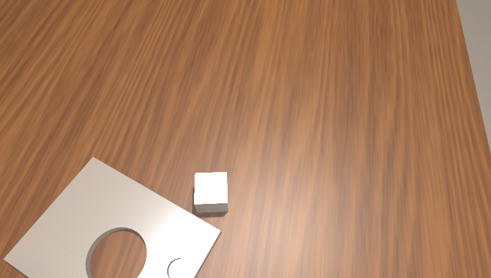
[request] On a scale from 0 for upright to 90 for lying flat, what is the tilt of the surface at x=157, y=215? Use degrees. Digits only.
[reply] 90
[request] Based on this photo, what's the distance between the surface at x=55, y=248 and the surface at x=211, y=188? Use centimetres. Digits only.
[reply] 14
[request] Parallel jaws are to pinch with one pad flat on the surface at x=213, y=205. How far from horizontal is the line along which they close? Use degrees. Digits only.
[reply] 1
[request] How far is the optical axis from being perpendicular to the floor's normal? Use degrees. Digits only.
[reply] 62
